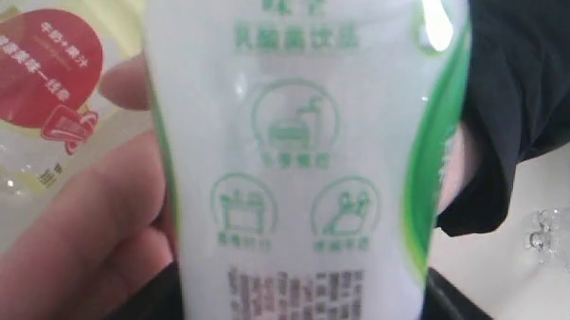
Operator: How far is the black sleeve @ (521,78) from the end of the gripper fingers?
Robot: 166 millimetres
